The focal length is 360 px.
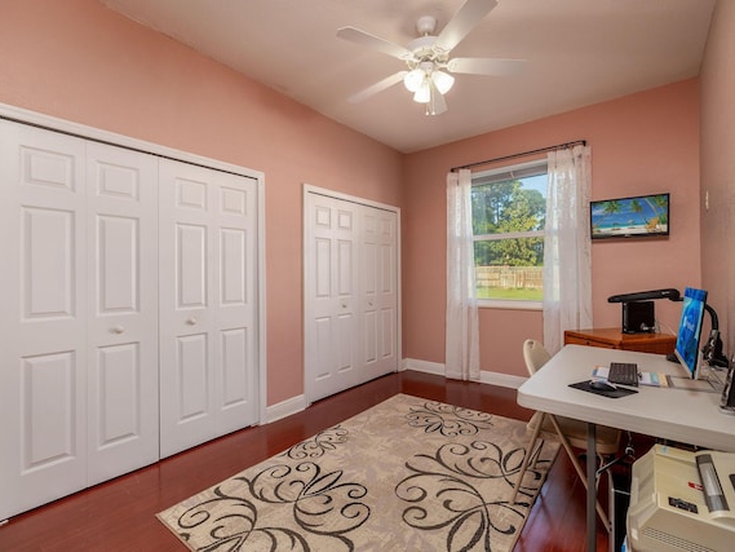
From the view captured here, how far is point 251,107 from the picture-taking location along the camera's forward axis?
297 centimetres

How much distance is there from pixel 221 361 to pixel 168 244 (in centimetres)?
95

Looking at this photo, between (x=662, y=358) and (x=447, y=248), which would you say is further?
(x=447, y=248)

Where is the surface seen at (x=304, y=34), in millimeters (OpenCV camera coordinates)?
(-420, -1619, 2405)

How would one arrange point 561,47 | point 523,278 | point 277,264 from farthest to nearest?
point 523,278 > point 277,264 > point 561,47

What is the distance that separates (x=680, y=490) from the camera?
88cm

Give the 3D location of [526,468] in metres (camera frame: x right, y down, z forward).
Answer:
(0.90, 1.08, 1.99)

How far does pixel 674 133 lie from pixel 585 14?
152 centimetres

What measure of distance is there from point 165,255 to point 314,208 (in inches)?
57.3

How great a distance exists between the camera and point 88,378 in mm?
2126

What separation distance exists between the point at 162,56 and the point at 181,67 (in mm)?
128

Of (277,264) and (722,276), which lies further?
(277,264)

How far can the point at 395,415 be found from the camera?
311 cm

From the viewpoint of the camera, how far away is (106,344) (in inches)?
86.6

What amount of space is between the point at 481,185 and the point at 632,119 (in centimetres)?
150

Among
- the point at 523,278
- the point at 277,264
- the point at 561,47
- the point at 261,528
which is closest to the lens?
the point at 261,528

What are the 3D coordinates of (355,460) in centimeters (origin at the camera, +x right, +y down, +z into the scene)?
(-7, 122, 237)

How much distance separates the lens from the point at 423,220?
4.56 meters

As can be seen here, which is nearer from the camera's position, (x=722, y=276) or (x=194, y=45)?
(x=722, y=276)

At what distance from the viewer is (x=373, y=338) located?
4.25 metres

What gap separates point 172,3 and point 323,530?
3.03 metres

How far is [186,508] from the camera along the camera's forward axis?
1.92 meters

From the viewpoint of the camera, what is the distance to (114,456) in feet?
7.31
